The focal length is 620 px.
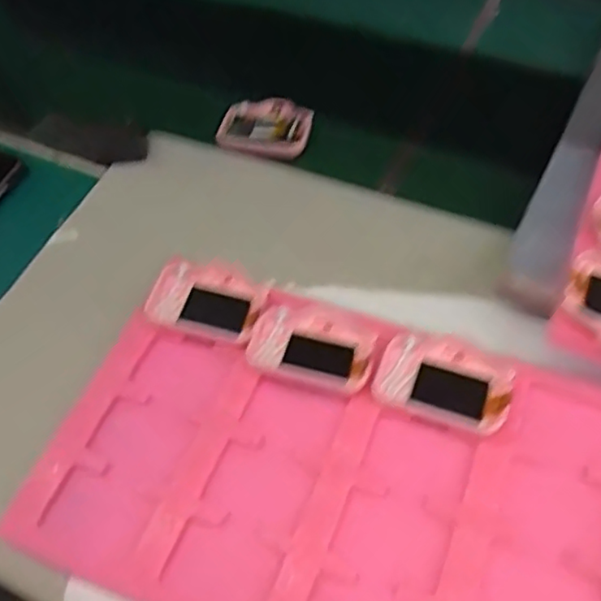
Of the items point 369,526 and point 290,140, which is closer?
point 369,526

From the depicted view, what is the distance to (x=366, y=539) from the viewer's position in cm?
36.9

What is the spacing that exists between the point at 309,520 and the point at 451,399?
0.12 m

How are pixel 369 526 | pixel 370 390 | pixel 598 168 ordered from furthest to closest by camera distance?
pixel 598 168, pixel 370 390, pixel 369 526

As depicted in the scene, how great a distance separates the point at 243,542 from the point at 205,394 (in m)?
0.10

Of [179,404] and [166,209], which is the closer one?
[179,404]

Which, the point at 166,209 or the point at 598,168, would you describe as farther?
the point at 166,209

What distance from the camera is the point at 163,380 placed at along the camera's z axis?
17.04 inches

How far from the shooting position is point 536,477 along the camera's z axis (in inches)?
14.81

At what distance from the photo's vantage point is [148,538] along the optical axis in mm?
379

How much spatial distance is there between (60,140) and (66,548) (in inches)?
16.40

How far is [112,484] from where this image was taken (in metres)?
0.40

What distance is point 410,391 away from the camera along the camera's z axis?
0.41m

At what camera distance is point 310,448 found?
15.99 inches

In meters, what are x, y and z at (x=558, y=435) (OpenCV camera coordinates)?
(0.160, 0.084, 0.387)

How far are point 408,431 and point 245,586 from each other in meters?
0.14

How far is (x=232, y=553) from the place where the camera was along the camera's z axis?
370 millimetres

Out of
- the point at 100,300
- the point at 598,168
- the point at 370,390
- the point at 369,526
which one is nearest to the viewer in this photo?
the point at 369,526

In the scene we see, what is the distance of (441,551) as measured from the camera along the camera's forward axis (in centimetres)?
36.1

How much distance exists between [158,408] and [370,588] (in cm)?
17.6

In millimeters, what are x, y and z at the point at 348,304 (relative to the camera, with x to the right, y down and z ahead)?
(35, 3, 463)

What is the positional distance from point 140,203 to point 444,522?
37.4 centimetres

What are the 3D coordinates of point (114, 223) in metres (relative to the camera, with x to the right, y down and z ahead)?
(-0.166, -0.068, 0.554)
